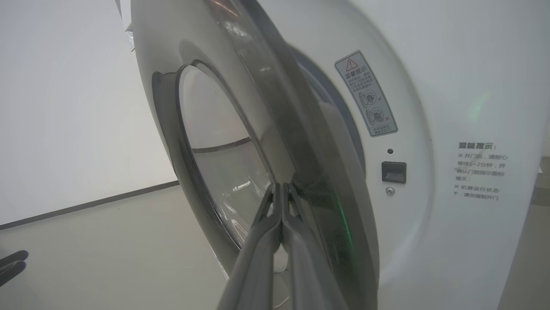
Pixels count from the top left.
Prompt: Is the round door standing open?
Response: Yes, it's open.

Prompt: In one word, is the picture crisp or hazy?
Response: Hazy

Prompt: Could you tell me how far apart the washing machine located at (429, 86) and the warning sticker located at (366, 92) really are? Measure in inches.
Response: 2.1

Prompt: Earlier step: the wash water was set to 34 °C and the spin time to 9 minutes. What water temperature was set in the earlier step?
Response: The water temperature was set to 34 °C.

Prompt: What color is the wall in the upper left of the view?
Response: White or pale grey

